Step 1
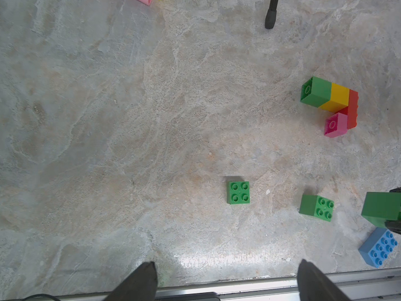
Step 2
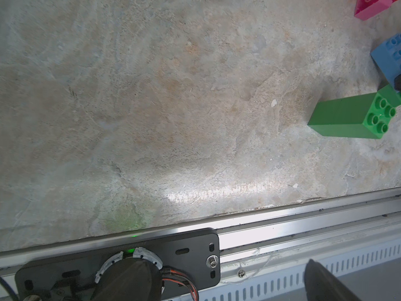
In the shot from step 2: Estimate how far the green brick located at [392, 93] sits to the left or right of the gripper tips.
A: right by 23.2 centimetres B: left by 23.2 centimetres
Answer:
A
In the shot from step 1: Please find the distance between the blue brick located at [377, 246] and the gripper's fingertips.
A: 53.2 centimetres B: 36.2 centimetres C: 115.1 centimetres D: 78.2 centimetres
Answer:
B
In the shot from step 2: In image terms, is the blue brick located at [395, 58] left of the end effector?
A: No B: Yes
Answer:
A
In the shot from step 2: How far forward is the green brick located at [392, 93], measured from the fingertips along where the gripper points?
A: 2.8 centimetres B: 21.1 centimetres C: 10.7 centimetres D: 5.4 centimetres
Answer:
B
